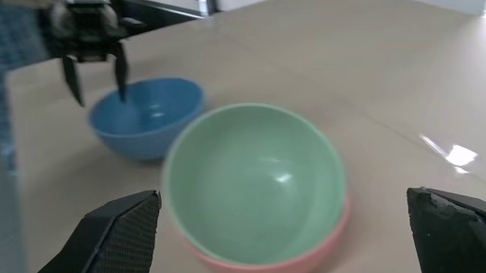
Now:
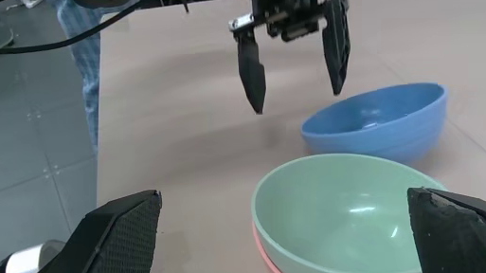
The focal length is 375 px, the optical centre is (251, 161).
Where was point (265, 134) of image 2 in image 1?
hidden
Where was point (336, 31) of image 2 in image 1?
moved
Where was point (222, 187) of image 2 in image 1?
hidden
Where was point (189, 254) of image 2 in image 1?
out of view
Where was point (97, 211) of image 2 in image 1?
on the gripper
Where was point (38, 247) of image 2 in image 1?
out of view
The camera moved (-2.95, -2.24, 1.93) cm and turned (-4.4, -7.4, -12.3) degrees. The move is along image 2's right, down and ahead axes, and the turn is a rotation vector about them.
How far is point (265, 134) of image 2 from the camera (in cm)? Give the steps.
Same point in image 1: hidden, so can't triangulate
Estimated depth ≈ 41.5 cm
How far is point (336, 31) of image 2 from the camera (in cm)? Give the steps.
Same point in image 1: it moved, so can't triangulate
Estimated depth ≈ 31.3 cm
